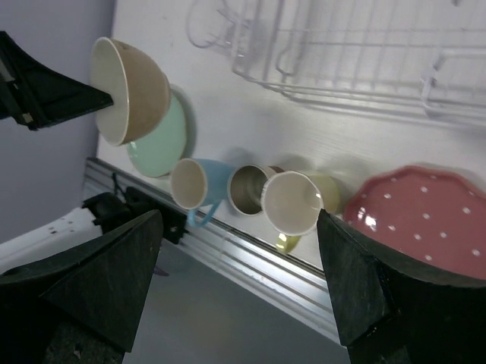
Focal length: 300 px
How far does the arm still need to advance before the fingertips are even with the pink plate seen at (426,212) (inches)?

5.3 inches

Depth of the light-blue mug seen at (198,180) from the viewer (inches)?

20.1 inches

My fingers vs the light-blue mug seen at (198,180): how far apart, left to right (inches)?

3.3 inches left

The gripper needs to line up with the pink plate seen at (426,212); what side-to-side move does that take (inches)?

9.2 inches right

